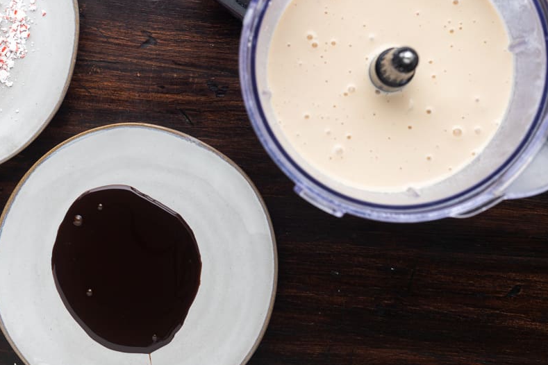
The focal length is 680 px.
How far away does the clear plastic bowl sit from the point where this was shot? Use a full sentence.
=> The camera sees the clear plastic bowl at a depth of 37.6 centimeters.
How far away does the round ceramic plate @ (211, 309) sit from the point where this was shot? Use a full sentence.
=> The camera sees the round ceramic plate @ (211, 309) at a depth of 46.4 centimeters.
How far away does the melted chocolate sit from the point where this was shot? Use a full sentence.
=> The camera sees the melted chocolate at a depth of 48.4 centimeters.
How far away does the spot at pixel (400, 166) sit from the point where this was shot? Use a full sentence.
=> The camera sees the spot at pixel (400, 166) at a depth of 37.5 centimeters.
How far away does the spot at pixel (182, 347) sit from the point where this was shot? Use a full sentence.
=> The camera sees the spot at pixel (182, 347) at a depth of 46.8 centimeters.
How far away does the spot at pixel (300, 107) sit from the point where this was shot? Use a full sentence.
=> The camera sees the spot at pixel (300, 107) at a depth of 37.5 centimeters.
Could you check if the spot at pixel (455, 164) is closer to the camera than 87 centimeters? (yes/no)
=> yes
